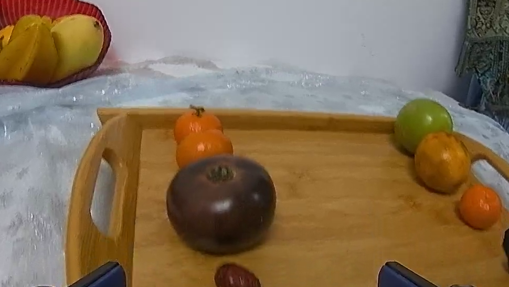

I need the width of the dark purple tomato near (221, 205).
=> ~63 mm
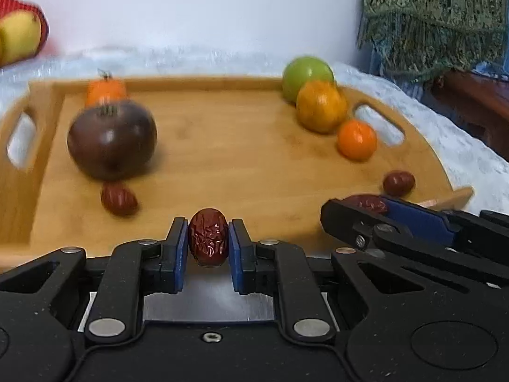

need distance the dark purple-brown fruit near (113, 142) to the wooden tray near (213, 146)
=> ~99 mm
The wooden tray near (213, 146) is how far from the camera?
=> ~295 mm
